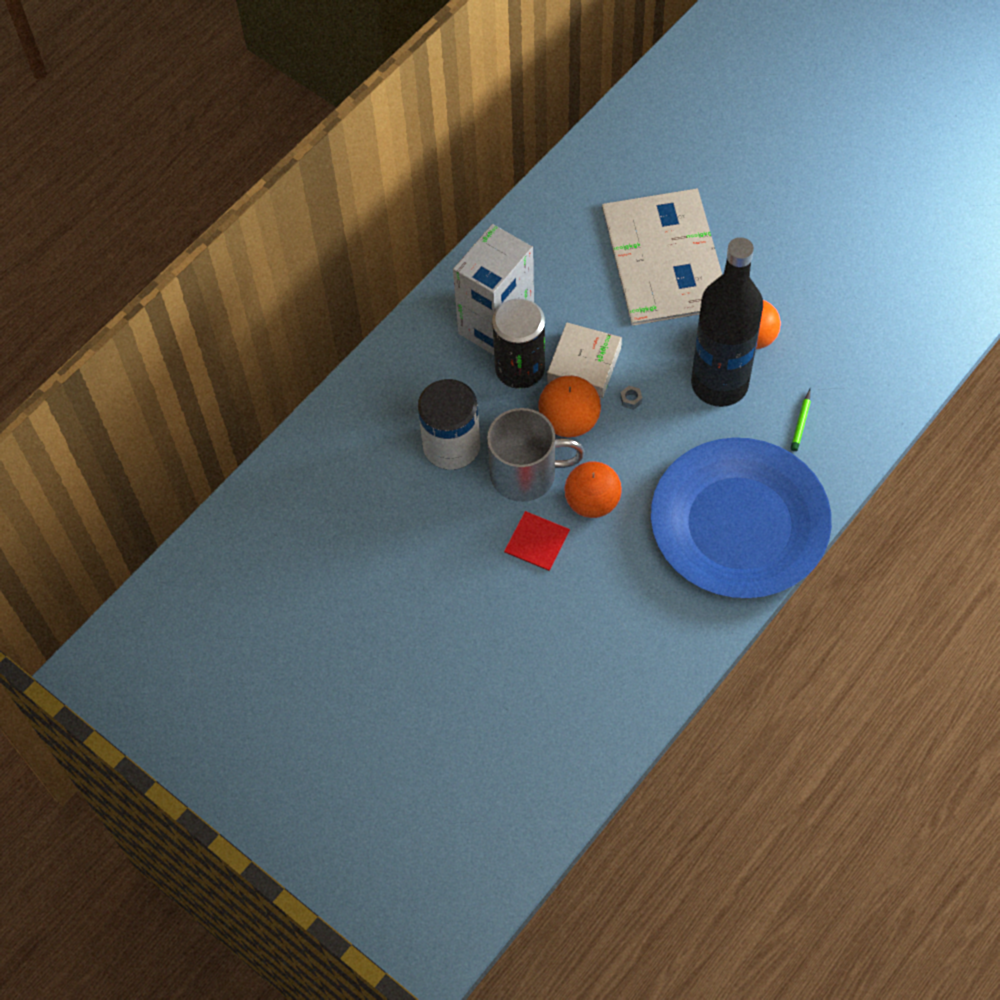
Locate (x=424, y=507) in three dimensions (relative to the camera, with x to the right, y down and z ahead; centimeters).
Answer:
(-9.6, 1.0, 231.4)

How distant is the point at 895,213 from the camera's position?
98.56 inches

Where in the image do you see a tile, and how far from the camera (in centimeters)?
(537, 540), 228.3 centimeters

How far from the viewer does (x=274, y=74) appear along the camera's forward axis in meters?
3.647

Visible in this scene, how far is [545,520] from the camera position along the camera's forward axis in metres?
2.295

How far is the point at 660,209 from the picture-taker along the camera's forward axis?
2.506 meters

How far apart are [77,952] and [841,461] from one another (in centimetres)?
142.8

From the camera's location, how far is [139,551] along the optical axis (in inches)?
104.79

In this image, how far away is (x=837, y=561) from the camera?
10.231ft

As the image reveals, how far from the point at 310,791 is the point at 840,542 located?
1307 millimetres

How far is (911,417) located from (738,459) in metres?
0.237

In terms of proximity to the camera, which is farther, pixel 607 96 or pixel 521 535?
pixel 607 96

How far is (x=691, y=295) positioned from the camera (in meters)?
2.440

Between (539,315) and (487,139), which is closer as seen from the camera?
(539,315)

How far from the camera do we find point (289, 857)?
2.108 m

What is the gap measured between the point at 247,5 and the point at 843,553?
1560mm

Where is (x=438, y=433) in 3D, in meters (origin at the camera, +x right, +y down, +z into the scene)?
(-0.076, -0.082, 2.253)

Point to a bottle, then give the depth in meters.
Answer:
(728,330), 2.209 meters

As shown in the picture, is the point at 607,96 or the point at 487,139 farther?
the point at 487,139
